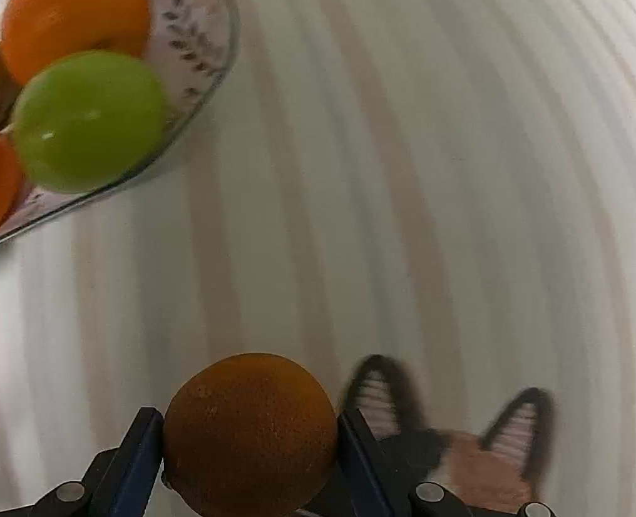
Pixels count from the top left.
Any dark orange in view? Answer yes or no.
Answer:
Yes.
If you measured straight from the surface at [273, 163] to the surface at [343, 307] with a ruler, what would you get?
Answer:
Approx. 6.6 centimetres.
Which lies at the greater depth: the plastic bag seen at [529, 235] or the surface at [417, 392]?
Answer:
Not found.
